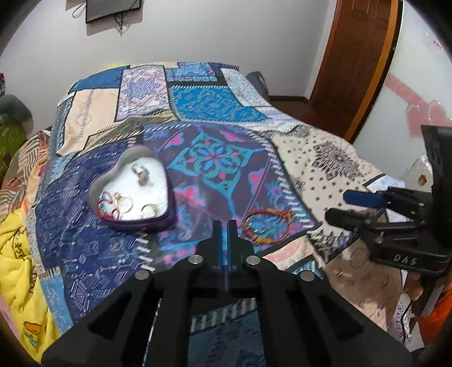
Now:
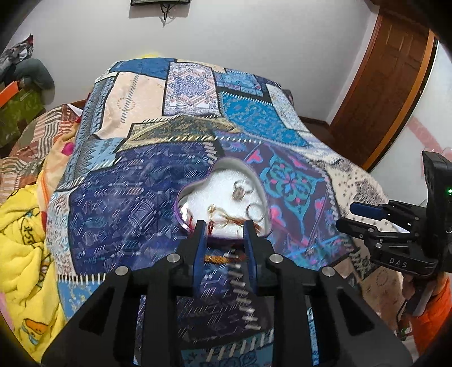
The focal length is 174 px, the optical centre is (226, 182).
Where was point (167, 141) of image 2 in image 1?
[100, 145]
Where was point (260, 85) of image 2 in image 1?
[214, 71]
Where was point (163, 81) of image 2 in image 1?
[116, 90]
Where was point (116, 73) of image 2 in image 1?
[73, 93]
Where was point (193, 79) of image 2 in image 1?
[144, 80]
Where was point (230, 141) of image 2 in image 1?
[155, 131]
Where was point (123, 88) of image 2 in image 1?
[80, 105]
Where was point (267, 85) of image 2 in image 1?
[222, 69]
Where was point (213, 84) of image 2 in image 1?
[163, 81]
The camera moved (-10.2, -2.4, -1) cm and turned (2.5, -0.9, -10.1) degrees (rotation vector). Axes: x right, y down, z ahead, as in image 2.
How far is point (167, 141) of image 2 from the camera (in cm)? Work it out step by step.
In image 1: (100, 145)
Lens distortion: too large to triangulate
Depth by eye ≈ 23.9 cm
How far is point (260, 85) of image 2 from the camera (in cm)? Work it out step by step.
In image 1: (214, 71)
Lens distortion: too large to triangulate
Depth by eye ≈ 62.5 cm
